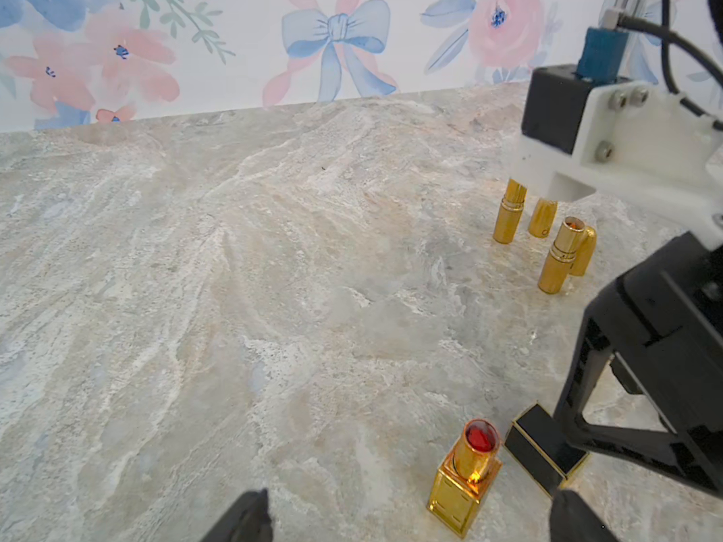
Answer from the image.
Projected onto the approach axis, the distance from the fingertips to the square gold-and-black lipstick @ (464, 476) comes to 76 mm.
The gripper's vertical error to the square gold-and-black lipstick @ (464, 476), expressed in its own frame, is 88 mm down.
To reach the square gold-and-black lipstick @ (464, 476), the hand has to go right.
